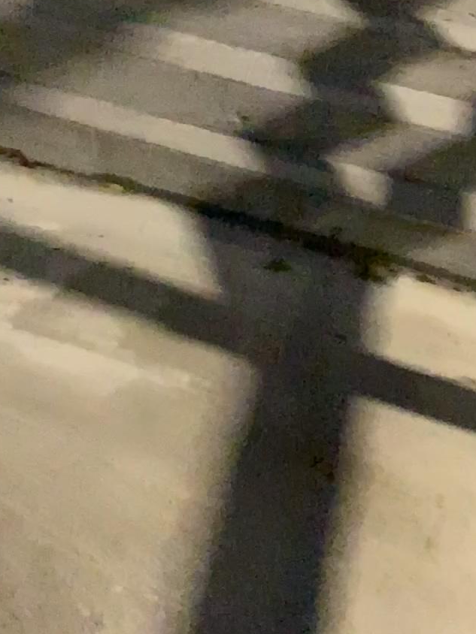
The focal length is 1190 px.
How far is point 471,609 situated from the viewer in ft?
7.03

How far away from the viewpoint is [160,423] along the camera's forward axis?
8.38 ft

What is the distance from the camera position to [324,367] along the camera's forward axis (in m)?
2.84

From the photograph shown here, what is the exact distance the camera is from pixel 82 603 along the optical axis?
2040 millimetres

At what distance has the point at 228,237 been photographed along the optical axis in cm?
340

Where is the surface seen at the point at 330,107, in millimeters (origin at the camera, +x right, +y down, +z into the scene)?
(281, -638, 3627)

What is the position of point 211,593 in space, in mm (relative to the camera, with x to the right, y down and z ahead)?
(-46, 486, 2111)

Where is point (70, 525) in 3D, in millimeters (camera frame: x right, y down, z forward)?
(-308, 384, 2216)

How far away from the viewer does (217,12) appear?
3891mm

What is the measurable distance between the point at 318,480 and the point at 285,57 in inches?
68.8

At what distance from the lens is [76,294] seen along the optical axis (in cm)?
301

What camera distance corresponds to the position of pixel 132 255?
324 cm

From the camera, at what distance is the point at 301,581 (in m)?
2.17
